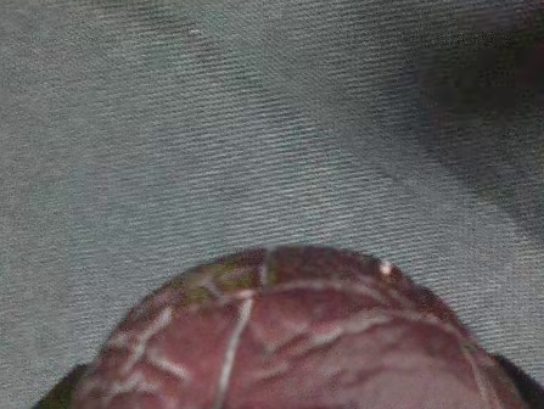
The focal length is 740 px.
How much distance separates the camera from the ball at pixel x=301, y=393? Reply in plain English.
8 centimeters, roughly.
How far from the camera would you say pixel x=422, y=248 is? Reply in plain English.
Roughly 26 centimeters from the viewpoint.
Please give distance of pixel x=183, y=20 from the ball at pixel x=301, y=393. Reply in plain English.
Best guess: 19 centimeters.
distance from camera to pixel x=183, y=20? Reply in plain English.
It's about 25 centimeters away.
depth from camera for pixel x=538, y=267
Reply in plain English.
Estimated at 27 centimeters.
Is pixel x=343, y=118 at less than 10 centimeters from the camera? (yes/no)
No
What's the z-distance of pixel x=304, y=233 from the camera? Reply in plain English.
Estimated at 26 centimeters.
